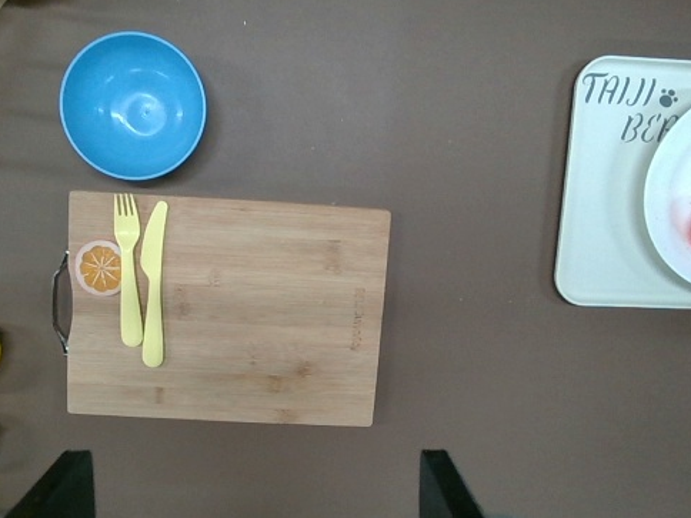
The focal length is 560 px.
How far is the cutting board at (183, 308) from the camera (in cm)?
58.9
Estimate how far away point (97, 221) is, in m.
0.564
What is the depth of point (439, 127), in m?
0.583
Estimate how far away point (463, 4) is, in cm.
56.8
